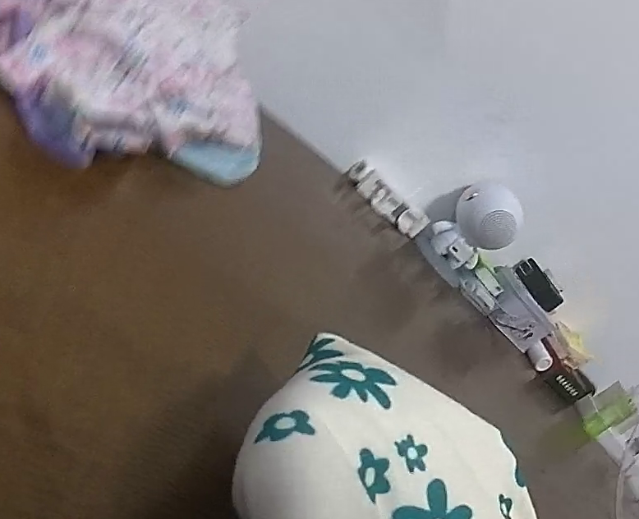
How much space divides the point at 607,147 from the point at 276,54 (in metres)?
0.440

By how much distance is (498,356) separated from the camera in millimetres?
693

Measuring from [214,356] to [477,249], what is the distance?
0.565 m

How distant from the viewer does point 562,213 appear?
805mm

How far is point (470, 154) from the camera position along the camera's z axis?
0.738 meters

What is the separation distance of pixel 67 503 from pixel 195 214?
209mm

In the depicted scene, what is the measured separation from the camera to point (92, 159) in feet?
0.935

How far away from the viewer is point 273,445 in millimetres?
153

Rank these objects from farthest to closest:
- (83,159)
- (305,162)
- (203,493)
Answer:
1. (305,162)
2. (83,159)
3. (203,493)

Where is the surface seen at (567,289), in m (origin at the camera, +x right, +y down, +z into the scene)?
(0.376, 0.033, 0.882)

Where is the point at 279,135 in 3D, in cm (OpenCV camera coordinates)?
(-4.0, -12.7, 61.3)

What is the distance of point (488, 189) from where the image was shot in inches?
28.75

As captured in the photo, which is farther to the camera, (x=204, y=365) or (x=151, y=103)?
(x=151, y=103)

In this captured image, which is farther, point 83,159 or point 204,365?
point 83,159

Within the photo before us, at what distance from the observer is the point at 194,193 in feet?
1.169

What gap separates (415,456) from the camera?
167 mm

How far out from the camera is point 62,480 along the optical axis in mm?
151

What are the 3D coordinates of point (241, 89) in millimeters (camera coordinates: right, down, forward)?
(-64, -144, 499)

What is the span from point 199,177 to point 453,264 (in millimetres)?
448

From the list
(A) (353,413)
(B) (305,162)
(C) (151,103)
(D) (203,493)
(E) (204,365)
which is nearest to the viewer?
(A) (353,413)

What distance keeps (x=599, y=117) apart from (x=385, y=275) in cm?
40.6

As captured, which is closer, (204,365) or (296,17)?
(204,365)

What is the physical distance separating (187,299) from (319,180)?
1.164 feet
